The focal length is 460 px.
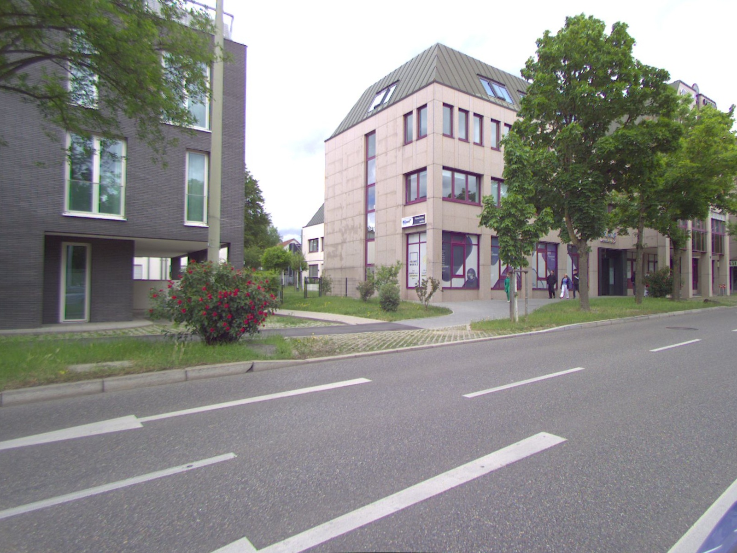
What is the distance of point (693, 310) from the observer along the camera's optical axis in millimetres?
18980

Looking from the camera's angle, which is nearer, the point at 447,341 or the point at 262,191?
the point at 447,341

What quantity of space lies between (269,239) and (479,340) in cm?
6532

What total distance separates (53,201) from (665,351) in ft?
56.3

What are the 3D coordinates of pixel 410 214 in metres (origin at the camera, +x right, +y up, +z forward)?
(2.32, 3.27, 25.11)

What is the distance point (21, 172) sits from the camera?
14.2 meters

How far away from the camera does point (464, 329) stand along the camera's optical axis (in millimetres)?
13510

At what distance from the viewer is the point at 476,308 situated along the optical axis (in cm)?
1980

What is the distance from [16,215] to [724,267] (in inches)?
1837

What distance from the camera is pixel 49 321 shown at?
15720mm

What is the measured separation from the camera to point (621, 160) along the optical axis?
17497mm

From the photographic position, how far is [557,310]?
1733 cm

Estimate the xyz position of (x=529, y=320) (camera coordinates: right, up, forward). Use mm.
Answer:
(4851, -1273, 13614)

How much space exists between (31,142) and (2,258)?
11.5 feet

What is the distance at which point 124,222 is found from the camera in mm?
15684

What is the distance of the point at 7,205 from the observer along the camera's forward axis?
1403 centimetres

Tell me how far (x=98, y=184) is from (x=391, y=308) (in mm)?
11351

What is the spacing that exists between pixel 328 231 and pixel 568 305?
18390 mm

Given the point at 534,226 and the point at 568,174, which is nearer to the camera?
the point at 534,226

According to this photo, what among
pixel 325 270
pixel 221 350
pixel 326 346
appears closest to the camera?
pixel 221 350

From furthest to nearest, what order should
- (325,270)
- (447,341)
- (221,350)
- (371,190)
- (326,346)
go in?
(325,270)
(371,190)
(447,341)
(326,346)
(221,350)

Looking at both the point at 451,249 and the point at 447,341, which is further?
the point at 451,249

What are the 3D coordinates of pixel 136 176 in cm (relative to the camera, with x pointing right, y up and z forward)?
(-791, 328, 1590)
